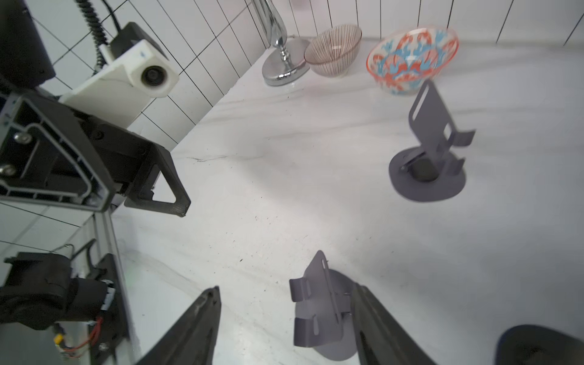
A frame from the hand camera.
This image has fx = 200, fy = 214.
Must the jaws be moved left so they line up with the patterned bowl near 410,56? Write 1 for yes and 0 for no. 0
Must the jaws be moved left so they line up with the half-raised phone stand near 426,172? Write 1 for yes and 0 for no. 0
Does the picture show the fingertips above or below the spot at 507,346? Above
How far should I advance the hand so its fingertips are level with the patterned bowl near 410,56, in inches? About 14.1in
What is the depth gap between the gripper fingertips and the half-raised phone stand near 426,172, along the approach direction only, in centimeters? About 19.1cm
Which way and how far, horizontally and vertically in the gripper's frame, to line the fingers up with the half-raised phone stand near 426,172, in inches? Right 7.5in, down 1.0in
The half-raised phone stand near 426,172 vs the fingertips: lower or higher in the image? Higher
